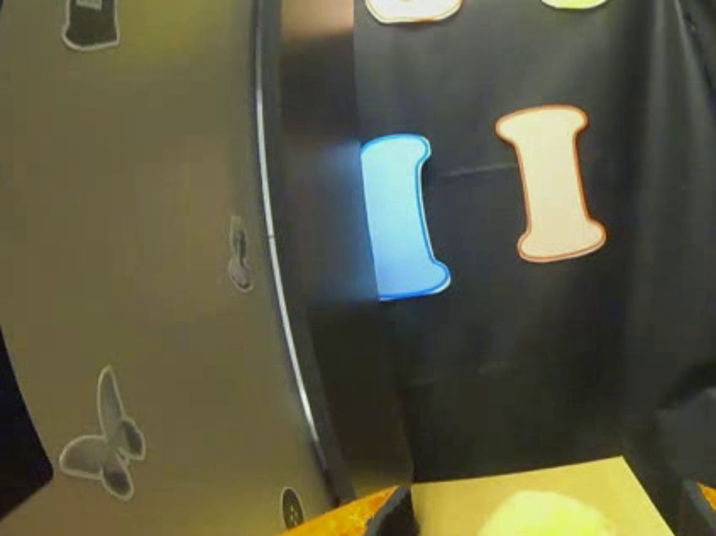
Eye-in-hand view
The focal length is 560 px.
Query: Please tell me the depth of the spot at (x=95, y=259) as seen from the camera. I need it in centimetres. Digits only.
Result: 23.5
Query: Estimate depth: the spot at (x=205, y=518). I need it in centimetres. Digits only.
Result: 26.8
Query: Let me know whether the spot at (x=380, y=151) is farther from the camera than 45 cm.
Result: Yes.
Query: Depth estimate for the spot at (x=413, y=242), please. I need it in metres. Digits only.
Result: 0.857
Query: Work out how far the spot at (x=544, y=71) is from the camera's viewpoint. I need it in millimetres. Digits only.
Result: 905
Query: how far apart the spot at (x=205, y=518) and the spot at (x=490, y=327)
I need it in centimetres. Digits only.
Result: 72.5
